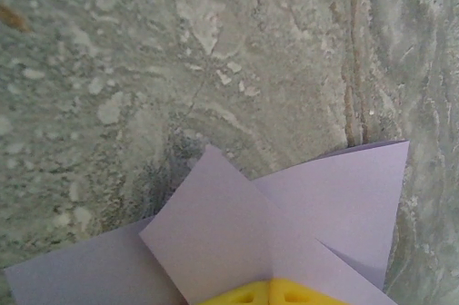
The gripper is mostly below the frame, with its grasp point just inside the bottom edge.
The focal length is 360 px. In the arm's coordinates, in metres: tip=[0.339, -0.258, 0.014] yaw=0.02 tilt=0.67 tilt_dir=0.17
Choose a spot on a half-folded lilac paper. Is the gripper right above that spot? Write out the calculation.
Half-folded lilac paper: pixel (329, 192)
Where the gripper would land: (264, 298)
Offset right in the image ≈ 0.020 m
Offset up in the image ≈ 0.027 m
Image right, in the arm's axes = (cos(yaw), sin(yaw)) = (cos(0.02), sin(0.02)) = (1.000, 0.020)
Image up, in the arm's axes = (-sin(yaw), cos(yaw)) = (-0.020, 1.000)
Move = offset right × image right + offset up × image up = 0.020 × (1.000, 0.020) + 0.027 × (-0.020, 1.000) = (0.019, 0.027) m
Goal = tip + move = (0.339, -0.258) + (0.019, 0.027) = (0.358, -0.231) m
Length of the move = √(0.019² + 0.027²) = 0.033 m
Lined up (within 0.02 m)? 0.033 ≥ 0.02, so no
